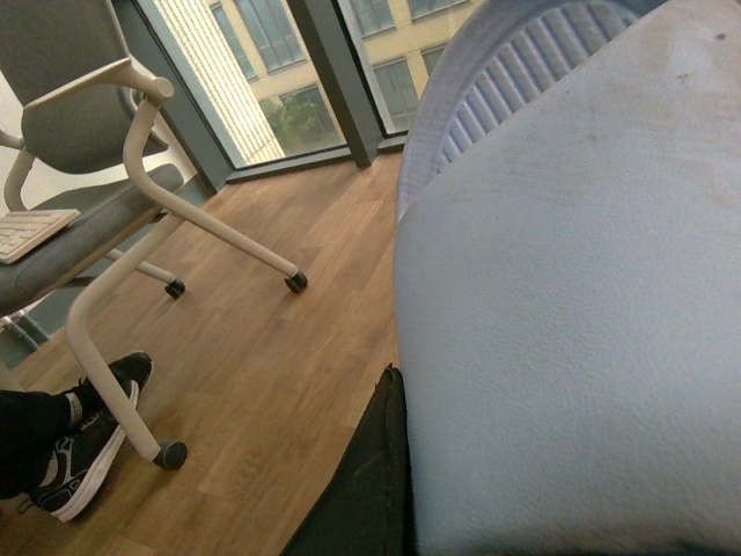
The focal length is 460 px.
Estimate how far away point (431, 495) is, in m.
0.067
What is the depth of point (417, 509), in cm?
6.8
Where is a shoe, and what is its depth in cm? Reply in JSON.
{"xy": [86, 452], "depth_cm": 86.1}
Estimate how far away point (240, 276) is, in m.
1.392
